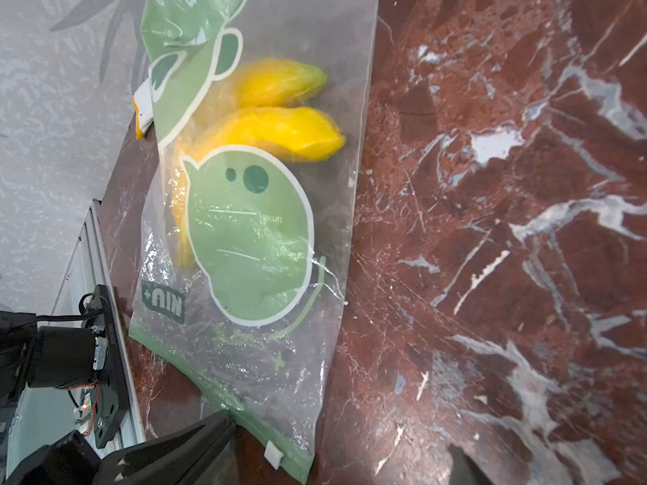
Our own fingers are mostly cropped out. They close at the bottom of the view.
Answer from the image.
* **axial distance tip to the bag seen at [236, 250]:** 5.4 in
* **gripper lateral delta to the bag:** Left 2.7 in
